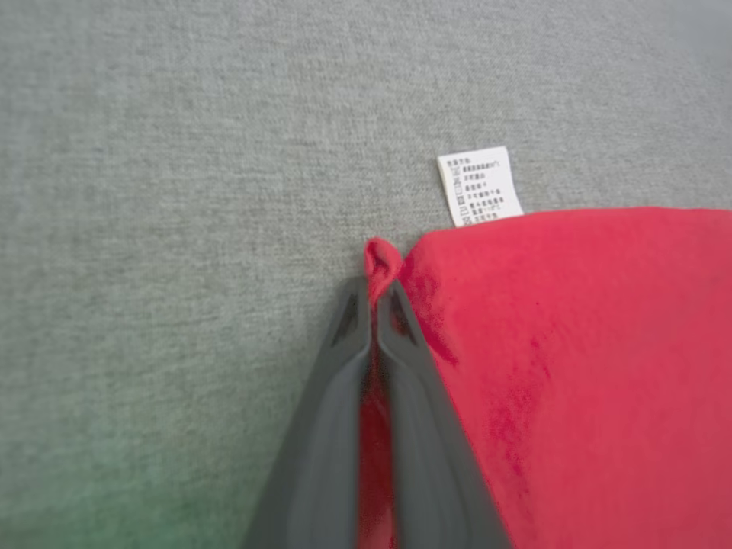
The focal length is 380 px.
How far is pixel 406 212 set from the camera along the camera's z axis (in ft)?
0.35

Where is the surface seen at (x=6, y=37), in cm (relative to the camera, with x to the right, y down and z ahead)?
(-8.9, -5.9, 8.9)

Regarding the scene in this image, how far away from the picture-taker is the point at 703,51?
7.02 inches

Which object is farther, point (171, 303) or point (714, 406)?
point (714, 406)

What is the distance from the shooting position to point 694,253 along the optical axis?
0.14m

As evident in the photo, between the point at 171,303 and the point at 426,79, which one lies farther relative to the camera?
the point at 426,79

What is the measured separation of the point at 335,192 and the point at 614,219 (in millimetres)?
105

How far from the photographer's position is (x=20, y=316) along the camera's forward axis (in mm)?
79

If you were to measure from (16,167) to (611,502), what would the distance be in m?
0.18

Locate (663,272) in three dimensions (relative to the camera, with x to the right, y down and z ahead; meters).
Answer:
(0.112, -0.001, 0.134)

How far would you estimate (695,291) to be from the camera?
5.41 inches

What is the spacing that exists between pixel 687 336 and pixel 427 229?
0.11 meters

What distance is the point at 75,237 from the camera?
84mm

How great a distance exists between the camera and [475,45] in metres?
0.13

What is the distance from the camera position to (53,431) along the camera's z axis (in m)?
0.08

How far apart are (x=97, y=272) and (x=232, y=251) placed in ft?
0.09

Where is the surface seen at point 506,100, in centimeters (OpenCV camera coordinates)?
(4.9, -6.1, 12.6)

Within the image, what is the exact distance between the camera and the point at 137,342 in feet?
0.27

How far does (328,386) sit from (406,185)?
6.3cm

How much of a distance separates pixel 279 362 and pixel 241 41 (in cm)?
9.0

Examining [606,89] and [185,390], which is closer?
[185,390]

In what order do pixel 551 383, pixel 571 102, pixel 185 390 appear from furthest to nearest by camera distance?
pixel 571 102 > pixel 551 383 > pixel 185 390

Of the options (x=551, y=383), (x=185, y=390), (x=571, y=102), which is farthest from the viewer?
(x=571, y=102)
